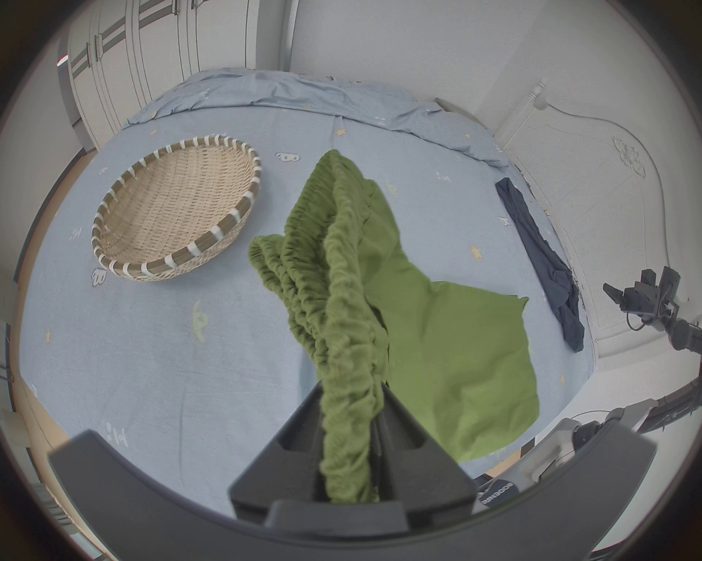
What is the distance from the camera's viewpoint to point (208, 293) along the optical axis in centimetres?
21.3

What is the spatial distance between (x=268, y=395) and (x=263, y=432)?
4.6cm

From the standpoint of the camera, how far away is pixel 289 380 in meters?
0.20

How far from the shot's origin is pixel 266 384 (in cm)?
19.2

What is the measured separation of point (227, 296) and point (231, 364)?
0.09 m

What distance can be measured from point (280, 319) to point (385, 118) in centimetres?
66.0

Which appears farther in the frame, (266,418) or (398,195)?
(398,195)

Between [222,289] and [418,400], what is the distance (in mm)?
282

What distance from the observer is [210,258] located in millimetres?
195

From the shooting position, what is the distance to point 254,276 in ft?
0.78

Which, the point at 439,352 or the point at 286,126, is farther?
the point at 286,126

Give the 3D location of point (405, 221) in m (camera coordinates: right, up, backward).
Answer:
(0.103, 0.111, -0.341)

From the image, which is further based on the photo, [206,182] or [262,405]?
[206,182]

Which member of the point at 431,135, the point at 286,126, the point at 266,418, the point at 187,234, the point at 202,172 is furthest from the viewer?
the point at 431,135

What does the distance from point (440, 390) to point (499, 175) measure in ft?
2.90

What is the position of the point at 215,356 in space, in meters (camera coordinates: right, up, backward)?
(-0.162, -0.091, -0.188)

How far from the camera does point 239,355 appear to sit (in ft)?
0.65

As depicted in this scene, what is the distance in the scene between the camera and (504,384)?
9.26 inches

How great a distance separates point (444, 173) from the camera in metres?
0.47

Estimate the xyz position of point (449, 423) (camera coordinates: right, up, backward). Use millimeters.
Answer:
(128, -184, -192)

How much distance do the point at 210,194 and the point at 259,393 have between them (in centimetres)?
31.7

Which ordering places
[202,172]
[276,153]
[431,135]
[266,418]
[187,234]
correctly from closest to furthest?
[266,418] → [187,234] → [202,172] → [276,153] → [431,135]

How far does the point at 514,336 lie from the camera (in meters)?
0.28
